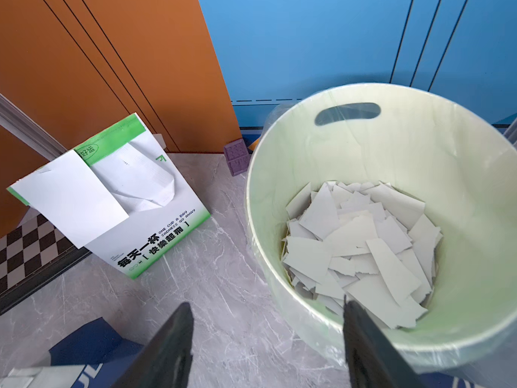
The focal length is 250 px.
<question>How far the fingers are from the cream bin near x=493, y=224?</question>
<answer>Around 28.0 cm.</answer>
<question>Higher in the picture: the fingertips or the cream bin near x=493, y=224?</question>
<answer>The cream bin near x=493, y=224.</answer>
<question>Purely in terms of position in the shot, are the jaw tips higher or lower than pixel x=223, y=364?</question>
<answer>Higher.</answer>
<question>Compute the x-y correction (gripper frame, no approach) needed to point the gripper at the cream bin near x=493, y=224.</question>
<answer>Right: 22.7 cm, then down: 7.2 cm.</answer>
